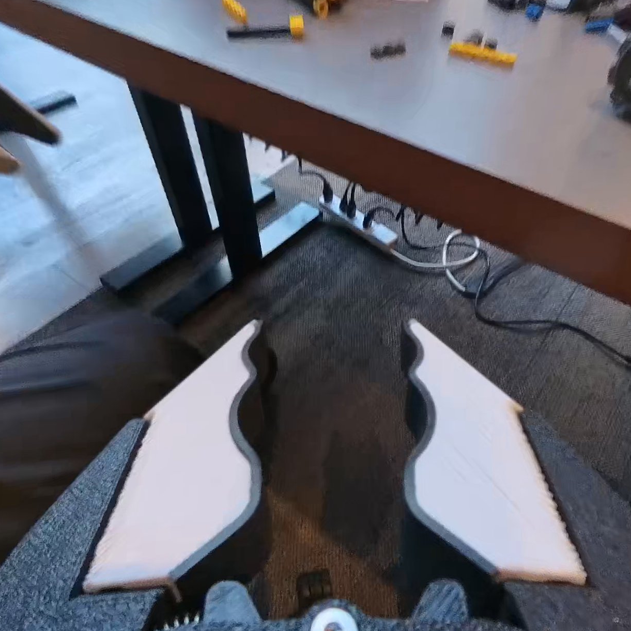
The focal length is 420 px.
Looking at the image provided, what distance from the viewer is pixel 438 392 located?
9.8 centimetres

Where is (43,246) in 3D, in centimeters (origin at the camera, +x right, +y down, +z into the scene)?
(-74.8, -17.7, 123.7)

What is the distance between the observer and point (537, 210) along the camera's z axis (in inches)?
7.09

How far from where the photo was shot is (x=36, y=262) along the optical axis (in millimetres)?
1193

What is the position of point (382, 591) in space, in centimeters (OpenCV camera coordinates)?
(11.3, 46.1, 63.1)

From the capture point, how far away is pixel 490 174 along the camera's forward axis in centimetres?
18.6

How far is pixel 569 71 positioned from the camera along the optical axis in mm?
253

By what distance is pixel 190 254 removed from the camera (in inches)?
47.07

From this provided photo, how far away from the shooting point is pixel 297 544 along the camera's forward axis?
0.688m

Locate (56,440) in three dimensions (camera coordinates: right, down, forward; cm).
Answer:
(-15.4, 7.7, 25.1)

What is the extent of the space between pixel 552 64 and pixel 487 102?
0.068 meters

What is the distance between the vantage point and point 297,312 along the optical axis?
1.047m

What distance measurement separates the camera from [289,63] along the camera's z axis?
0.260 metres
